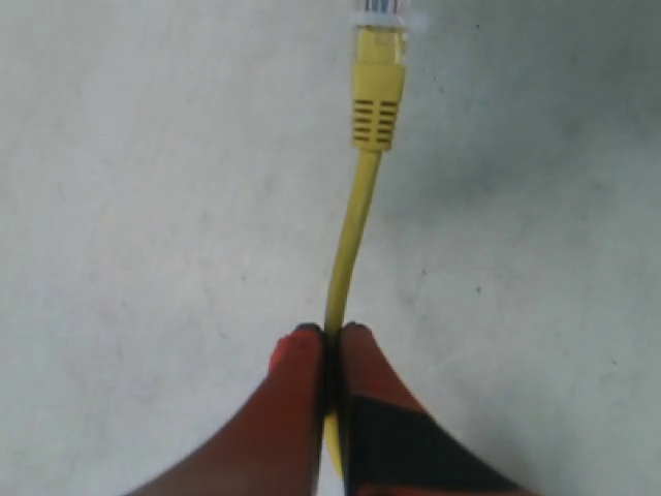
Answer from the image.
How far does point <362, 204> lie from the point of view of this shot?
about 115 millimeters

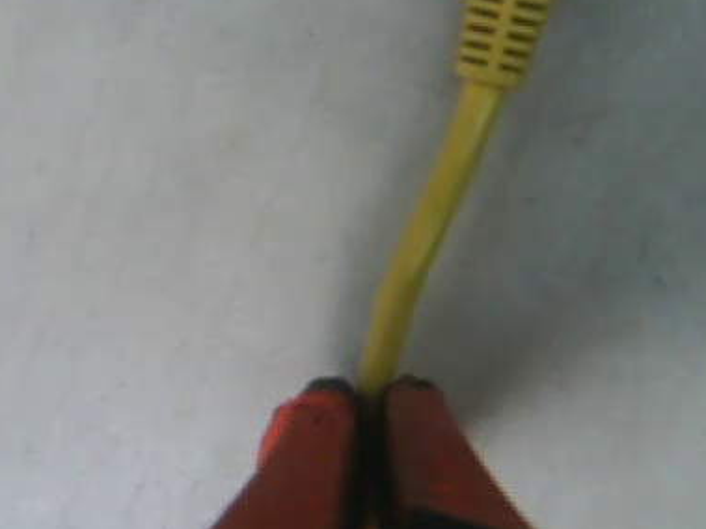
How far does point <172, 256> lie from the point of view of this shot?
about 131 millimeters

